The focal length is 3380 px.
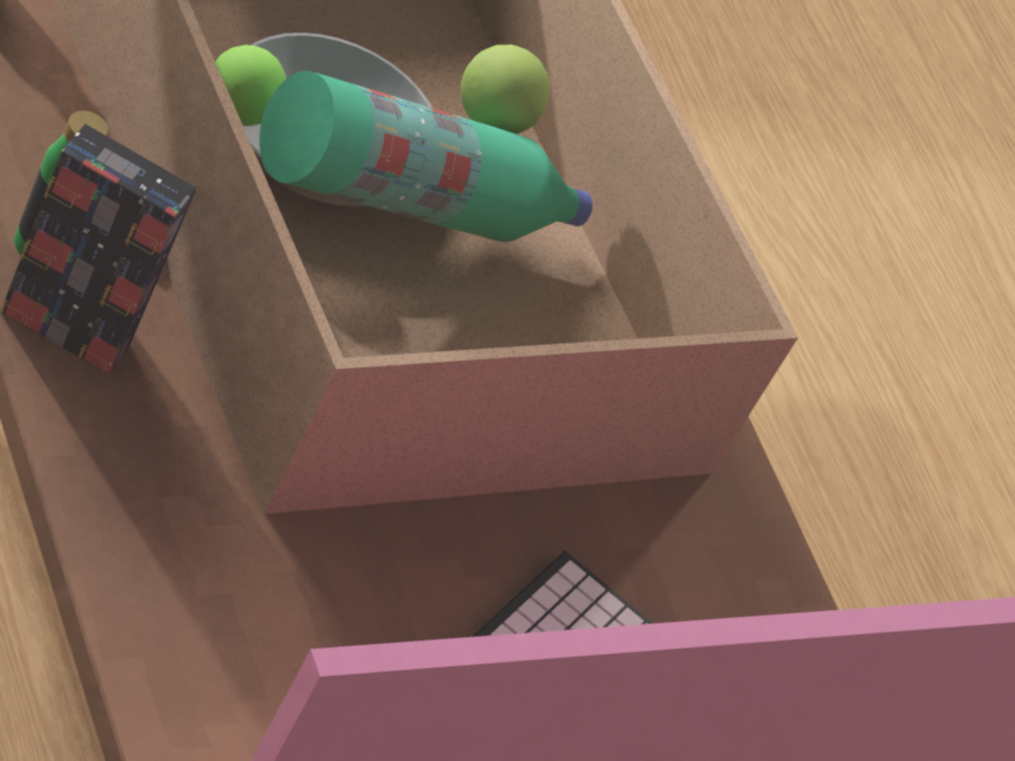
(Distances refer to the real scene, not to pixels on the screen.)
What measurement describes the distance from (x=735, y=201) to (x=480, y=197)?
138.4 cm

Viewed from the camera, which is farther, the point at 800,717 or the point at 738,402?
the point at 738,402

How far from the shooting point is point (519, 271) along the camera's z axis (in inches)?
109.96

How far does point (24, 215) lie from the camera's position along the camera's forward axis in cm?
259.2

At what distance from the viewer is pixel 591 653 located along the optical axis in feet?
6.932

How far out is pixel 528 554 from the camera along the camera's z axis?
8.512 feet

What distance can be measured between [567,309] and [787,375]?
1.117m

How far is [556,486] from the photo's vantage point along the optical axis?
2.650 m

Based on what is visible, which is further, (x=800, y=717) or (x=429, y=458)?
(x=429, y=458)

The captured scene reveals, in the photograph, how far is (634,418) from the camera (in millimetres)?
2612

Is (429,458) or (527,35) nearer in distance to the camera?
(429,458)

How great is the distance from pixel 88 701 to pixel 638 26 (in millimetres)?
1968

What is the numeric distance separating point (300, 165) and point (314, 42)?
0.261 m

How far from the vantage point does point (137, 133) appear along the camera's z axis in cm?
268.2

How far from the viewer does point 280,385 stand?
248.7cm

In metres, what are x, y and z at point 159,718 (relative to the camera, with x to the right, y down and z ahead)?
(-0.243, 0.236, 2.367)

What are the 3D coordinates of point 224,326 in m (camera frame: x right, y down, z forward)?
(-0.214, -0.041, 2.564)
